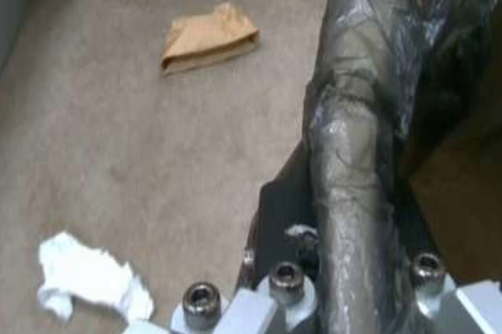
How distant is the white tissue at (x=78, y=271) from the brown paper at (x=201, y=39) (centimetres)? Tell me briefly.
41.7 centimeters or so.
Whats the length of the brown paper
Report lengths in centimetres. Tell me briefly.
17.7 centimeters end to end.
I'm trying to tell which is farther from the camera, the brown paper or the white tissue. Tell me briefly.
Looks like the brown paper.
